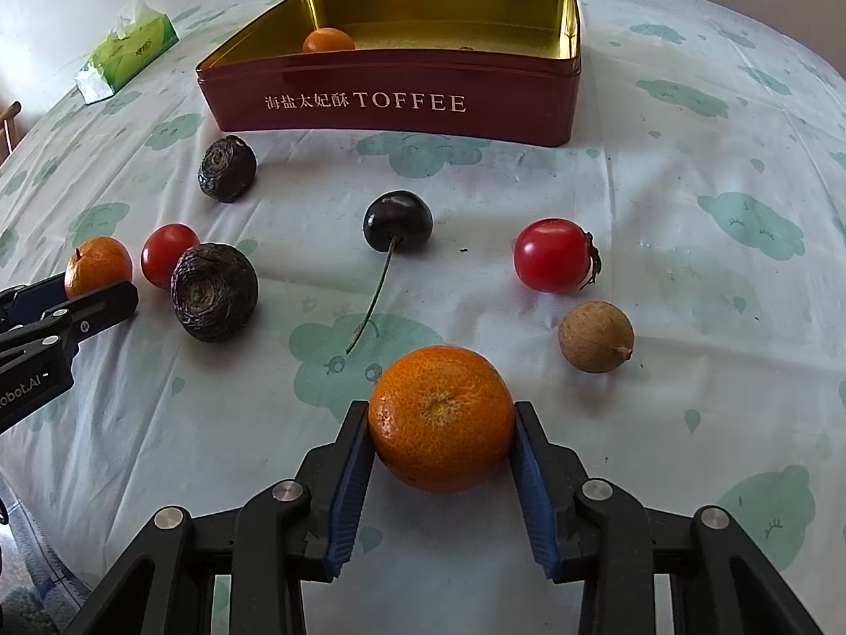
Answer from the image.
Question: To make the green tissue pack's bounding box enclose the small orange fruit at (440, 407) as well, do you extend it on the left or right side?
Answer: right

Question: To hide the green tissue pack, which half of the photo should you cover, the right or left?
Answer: left

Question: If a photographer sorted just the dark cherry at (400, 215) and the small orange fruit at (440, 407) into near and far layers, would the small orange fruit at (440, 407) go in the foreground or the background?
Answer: the foreground

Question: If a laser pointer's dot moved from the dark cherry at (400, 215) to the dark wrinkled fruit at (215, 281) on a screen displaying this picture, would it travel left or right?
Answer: left

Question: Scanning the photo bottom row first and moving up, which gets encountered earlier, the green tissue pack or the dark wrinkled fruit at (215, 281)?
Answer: the dark wrinkled fruit

